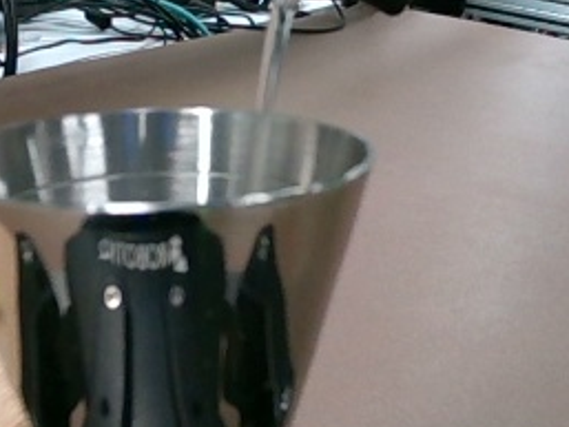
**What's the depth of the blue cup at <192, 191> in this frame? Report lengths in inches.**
Blue cup not found

**Next, the distance between the spot at <490, 332> and the spot at <202, 284>. Report lengths in inches.**
Approx. 12.3 in

